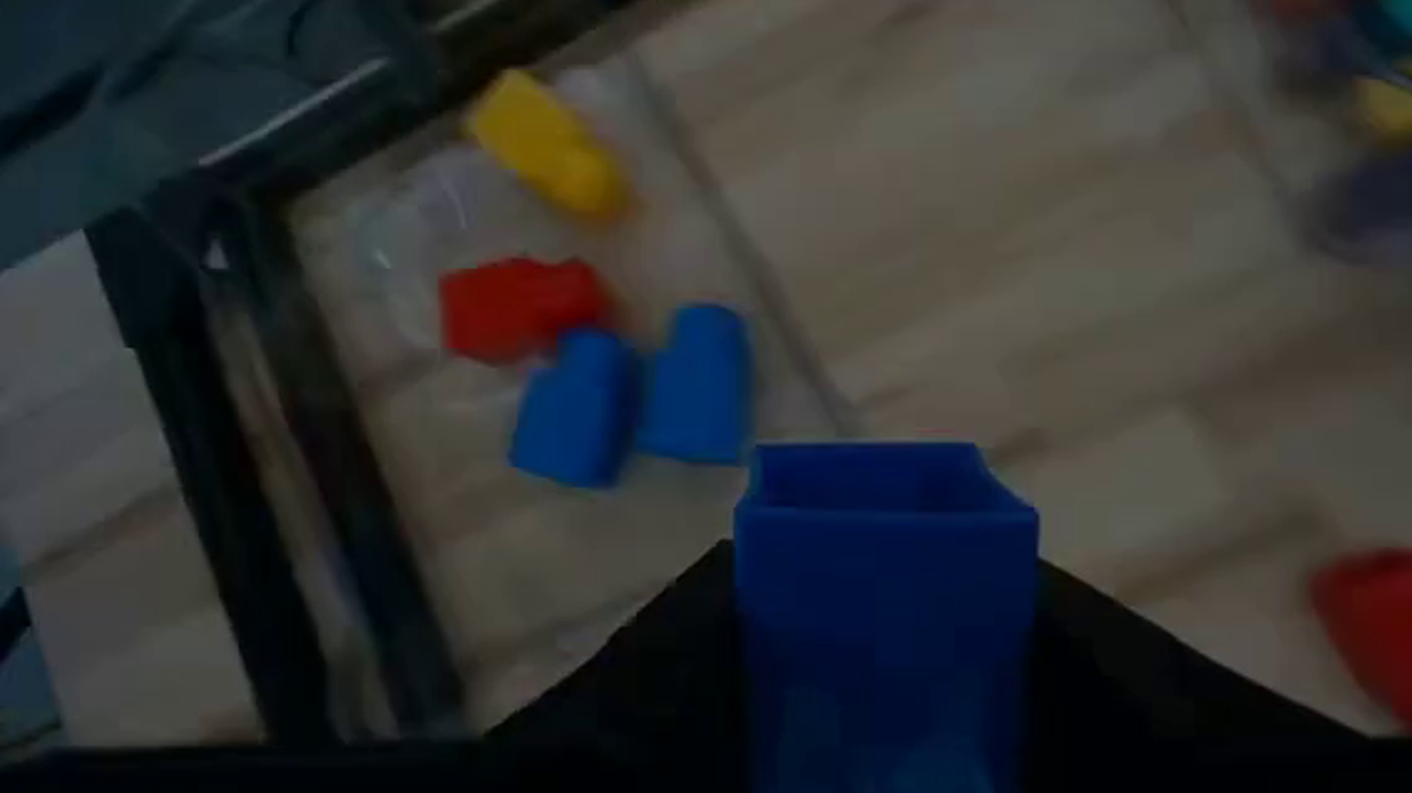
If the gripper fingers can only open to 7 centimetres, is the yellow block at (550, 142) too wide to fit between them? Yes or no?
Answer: No.
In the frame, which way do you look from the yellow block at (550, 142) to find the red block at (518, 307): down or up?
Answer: Down.
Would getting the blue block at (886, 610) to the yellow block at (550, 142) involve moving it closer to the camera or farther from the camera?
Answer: Farther.
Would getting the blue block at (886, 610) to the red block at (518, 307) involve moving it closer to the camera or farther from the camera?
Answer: Farther.
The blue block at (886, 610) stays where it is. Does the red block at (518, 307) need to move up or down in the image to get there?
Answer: Down.
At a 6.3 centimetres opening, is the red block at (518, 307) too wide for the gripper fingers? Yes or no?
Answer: No.
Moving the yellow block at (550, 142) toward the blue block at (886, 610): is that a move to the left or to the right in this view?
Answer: Right.
